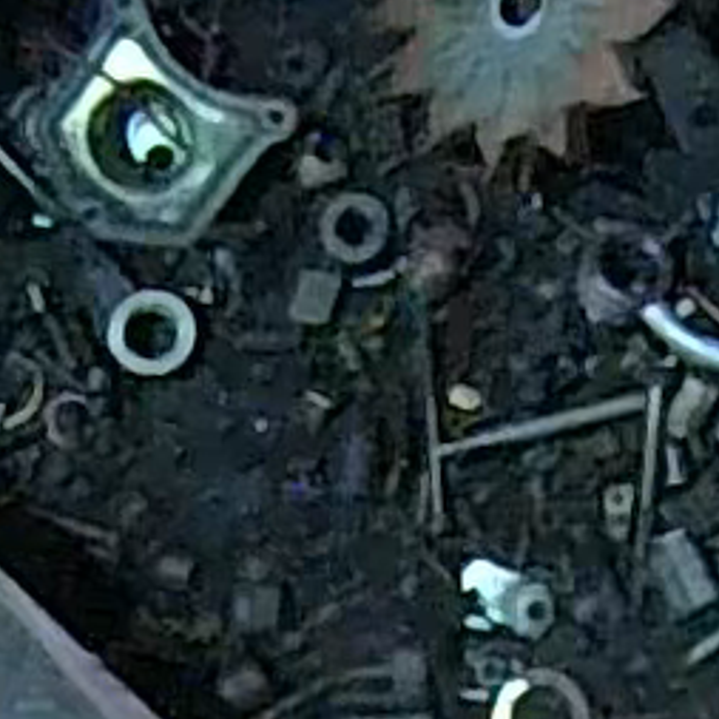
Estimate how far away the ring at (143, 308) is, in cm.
55.9
